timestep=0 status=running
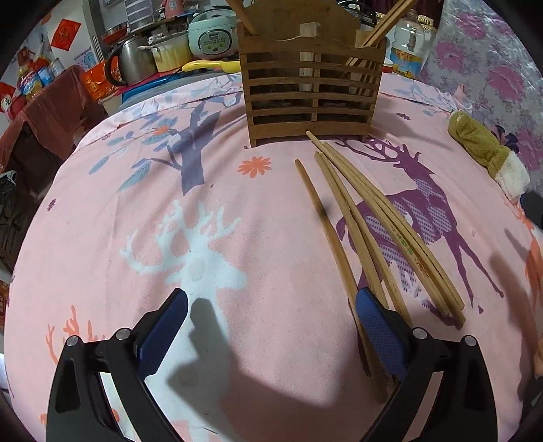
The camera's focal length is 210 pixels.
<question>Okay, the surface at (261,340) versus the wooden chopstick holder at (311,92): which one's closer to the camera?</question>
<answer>surface at (261,340)</answer>
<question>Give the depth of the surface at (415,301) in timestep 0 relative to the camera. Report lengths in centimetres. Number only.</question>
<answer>11.4</answer>
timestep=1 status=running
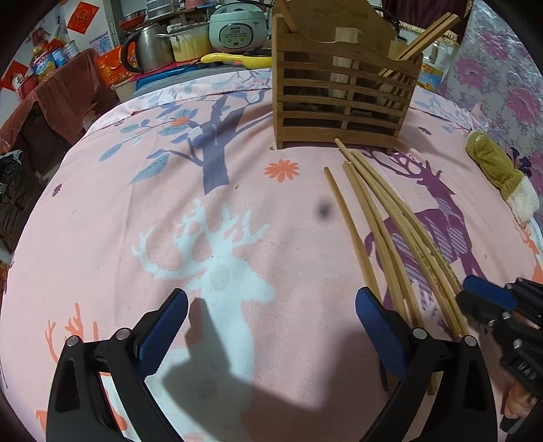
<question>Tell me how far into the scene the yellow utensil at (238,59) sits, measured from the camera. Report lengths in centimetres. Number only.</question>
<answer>42.6</answer>
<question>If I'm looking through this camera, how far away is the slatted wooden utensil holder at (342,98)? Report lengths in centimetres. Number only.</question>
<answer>16.0</answer>
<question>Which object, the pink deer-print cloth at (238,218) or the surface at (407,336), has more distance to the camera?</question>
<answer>pink deer-print cloth at (238,218)</answer>
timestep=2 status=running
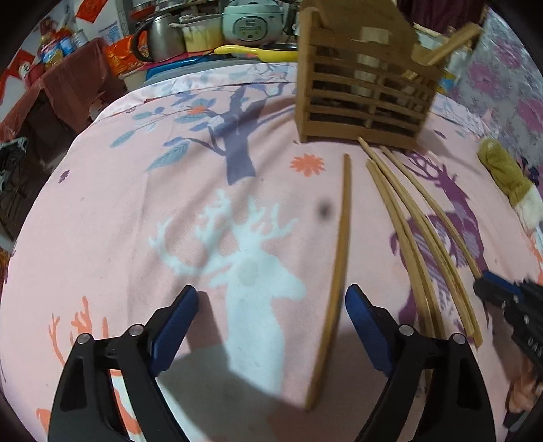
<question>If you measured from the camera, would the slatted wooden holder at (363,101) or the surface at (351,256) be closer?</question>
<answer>surface at (351,256)</answer>
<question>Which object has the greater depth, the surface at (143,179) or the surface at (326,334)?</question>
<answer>surface at (143,179)</answer>
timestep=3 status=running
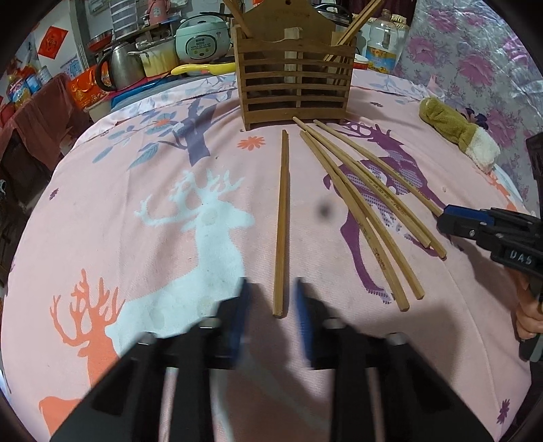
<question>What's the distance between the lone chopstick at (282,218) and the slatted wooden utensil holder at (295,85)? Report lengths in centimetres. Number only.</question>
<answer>17.2</answer>
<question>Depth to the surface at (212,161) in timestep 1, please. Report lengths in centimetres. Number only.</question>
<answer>18.5</answer>
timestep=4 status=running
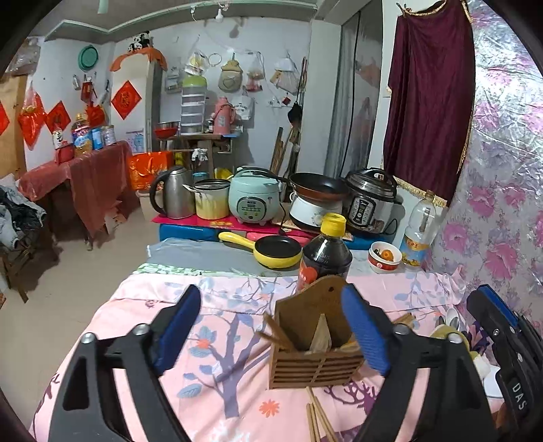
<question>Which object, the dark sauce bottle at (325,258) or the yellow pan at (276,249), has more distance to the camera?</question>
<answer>yellow pan</answer>
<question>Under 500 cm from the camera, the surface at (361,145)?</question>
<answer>Yes</answer>
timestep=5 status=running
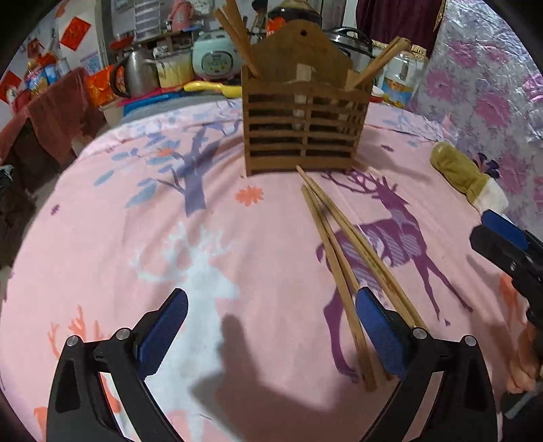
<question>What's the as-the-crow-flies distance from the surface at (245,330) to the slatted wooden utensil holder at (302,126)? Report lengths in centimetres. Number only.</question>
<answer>20.9</answer>
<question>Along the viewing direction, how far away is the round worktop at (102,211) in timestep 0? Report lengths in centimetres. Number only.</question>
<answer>16.4</answer>
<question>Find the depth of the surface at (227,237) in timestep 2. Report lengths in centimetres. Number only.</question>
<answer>13.4</answer>
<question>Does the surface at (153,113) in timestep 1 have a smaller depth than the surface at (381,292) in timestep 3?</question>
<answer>No</answer>
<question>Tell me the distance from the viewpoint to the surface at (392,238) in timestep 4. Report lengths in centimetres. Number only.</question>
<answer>89.0</answer>
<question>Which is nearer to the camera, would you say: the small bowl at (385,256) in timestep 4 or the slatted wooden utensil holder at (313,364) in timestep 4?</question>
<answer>slatted wooden utensil holder</answer>
